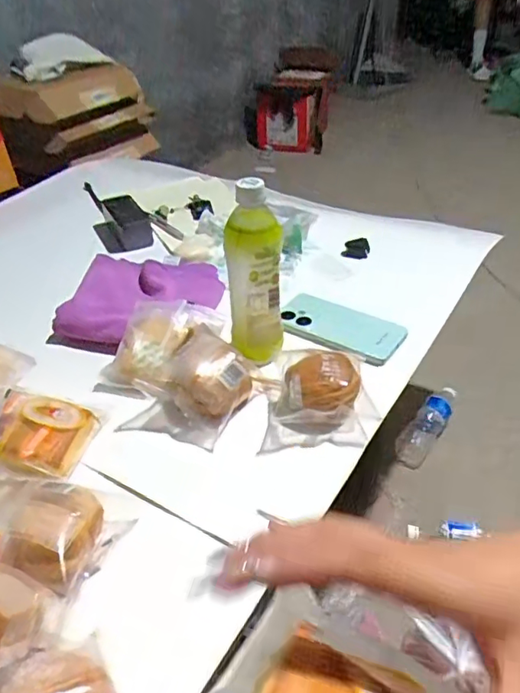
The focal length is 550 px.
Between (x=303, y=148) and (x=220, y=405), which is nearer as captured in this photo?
(x=220, y=405)

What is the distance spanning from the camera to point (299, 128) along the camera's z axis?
2.42 meters

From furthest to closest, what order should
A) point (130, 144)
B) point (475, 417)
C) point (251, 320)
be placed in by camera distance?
point (130, 144) → point (475, 417) → point (251, 320)

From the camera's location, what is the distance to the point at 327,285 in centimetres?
134.6

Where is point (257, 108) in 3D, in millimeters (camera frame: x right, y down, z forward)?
(-11, -969, 2227)

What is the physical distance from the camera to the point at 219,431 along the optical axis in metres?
0.56

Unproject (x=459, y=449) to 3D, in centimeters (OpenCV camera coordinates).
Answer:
(41.2, 21.2, 112.5)

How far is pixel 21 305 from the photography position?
1.18 m

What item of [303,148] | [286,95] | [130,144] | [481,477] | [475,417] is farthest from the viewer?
[303,148]

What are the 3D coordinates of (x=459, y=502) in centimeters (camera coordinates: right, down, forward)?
(39.9, 31.2, 109.0)

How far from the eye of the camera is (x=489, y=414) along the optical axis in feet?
4.08

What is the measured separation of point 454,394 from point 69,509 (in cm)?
99.6

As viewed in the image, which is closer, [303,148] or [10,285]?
[10,285]

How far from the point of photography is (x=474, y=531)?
0.90 m

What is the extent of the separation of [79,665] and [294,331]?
1.460 ft

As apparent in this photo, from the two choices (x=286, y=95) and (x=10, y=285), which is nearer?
(x=10, y=285)

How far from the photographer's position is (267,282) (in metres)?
0.60

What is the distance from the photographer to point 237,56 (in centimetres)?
208.0

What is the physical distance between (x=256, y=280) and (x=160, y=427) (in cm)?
18.9

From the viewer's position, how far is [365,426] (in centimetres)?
54.9

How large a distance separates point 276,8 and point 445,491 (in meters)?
1.56

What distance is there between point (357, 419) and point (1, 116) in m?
1.28

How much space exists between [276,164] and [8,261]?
1882 mm
